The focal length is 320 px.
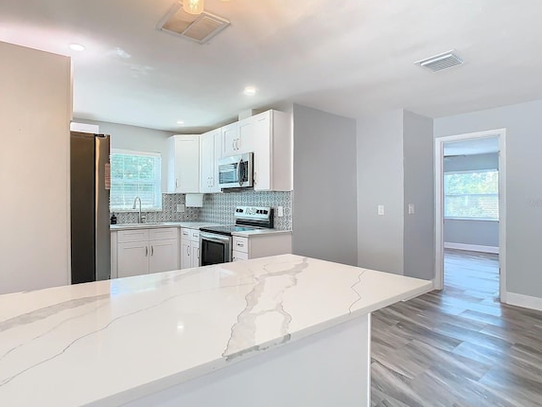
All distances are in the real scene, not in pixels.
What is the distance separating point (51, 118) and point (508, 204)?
4684 millimetres

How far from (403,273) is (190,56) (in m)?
3.40

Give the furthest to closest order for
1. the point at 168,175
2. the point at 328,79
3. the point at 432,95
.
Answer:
1. the point at 168,175
2. the point at 432,95
3. the point at 328,79

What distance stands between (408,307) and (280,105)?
276 centimetres

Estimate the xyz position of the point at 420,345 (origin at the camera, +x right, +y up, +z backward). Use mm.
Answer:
(1265, -1201, -2792)

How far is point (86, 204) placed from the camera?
7.67 feet

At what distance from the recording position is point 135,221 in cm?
485

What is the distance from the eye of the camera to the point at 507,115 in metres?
3.97

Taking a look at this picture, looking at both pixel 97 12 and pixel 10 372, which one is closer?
pixel 10 372

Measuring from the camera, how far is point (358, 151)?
455 cm

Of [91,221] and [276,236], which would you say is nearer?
[91,221]

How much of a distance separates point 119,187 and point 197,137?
1.39 metres

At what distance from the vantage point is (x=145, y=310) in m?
1.00

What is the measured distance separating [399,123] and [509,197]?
156cm

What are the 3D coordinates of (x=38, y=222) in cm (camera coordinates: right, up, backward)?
(-130, -11, -175)

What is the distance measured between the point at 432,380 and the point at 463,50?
2.38 metres

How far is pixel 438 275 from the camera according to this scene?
15.1 ft

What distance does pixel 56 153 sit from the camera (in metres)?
1.81

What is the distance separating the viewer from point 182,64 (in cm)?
261

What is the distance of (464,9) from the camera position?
193cm

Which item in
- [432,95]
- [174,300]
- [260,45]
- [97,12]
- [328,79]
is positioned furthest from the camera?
[432,95]

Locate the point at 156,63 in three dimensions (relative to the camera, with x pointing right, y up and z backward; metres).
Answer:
(-0.93, 1.14, -2.59)

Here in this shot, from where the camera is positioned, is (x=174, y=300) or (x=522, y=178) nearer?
(x=174, y=300)
